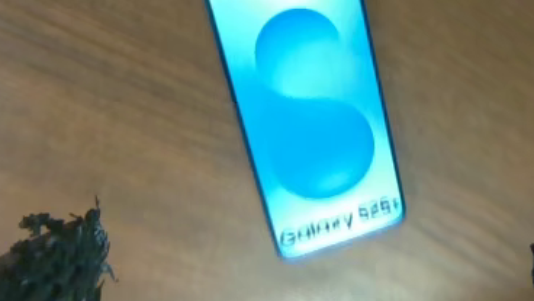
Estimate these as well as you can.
### What's the straight-line gap from fingertip to the phone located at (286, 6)? No need to be exact.
Around 16 centimetres.

